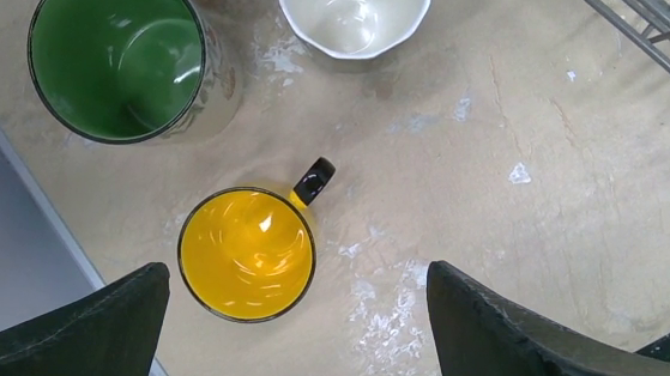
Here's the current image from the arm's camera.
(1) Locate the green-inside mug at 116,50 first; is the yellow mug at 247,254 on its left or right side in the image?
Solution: Right
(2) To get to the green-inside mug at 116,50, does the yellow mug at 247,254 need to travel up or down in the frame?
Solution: Up
